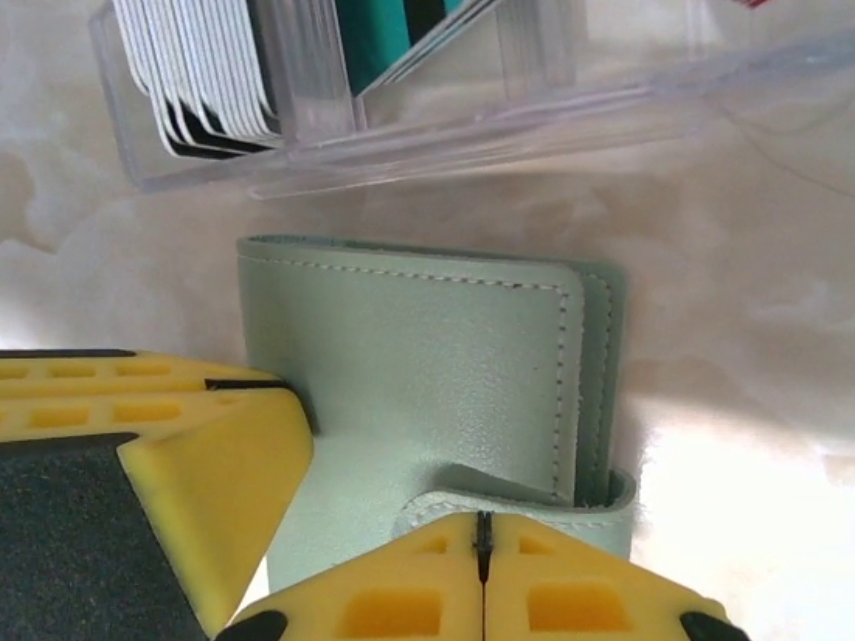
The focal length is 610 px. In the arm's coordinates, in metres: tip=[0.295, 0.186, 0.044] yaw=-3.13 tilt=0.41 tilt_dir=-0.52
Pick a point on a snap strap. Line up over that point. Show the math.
Snap strap: pixel (522, 498)
Going straight down, the gripper lands at: (514, 499)
Offset right in the image ≈ 0.001 m
Offset up in the image ≈ 0.000 m
Image right, in the arm's axes = (cos(yaw), sin(yaw)) = (cos(-3.13), sin(-3.13)) = (-1.000, -0.012)
Image up, in the arm's axes = (-sin(yaw), cos(yaw)) = (0.012, -1.000)
Move = offset right * image right + offset up * image up = 0.001 * (-1.000, -0.012) + 0.000 * (0.012, -1.000) = (-0.001, 0.000) m
New position = tip + move = (0.295, 0.186) + (-0.001, 0.000) = (0.294, 0.186) m
Distance to move = sqrt((-0.001)^2 + 0.000^2) = 0.001 m
Lined up before the move (within 0.02 m)? 0.001 < 0.02, so yes
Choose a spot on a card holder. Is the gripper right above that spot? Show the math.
Card holder: pixel (421, 357)
Going straight down, the gripper lands at: (514, 499)
Offset right in the image ≈ -0.018 m
Offset up in the image ≈ 0.023 m
Image right, in the arm's axes = (cos(yaw), sin(yaw)) = (cos(-3.13), sin(-3.13)) = (-1.000, -0.012)
Image up, in the arm's axes = (-sin(yaw), cos(yaw)) = (0.012, -1.000)
Move = offset right * image right + offset up * image up = -0.018 * (-1.000, -0.012) + 0.023 * (0.012, -1.000) = (0.018, -0.023) m
New position = tip + move = (0.295, 0.186) + (0.018, -0.023) = (0.313, 0.163) m
Distance to move = sqrt(0.018^2 + (-0.023)^2) = 0.029 m
Lined up (within 0.02 m)? 0.029 >= 0.02, so no
